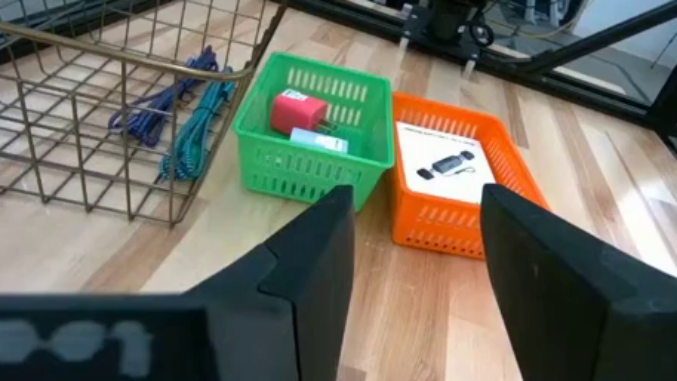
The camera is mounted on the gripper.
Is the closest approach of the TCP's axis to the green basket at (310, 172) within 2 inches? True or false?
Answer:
false
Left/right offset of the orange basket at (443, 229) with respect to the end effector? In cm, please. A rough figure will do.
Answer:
right: 4 centimetres
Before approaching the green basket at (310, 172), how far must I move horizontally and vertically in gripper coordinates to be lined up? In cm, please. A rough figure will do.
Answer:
left: 6 centimetres, down: 10 centimetres
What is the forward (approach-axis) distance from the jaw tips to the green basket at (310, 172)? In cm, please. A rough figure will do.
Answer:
21 centimetres
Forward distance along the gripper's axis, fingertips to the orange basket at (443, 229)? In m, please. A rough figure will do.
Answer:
0.20 metres
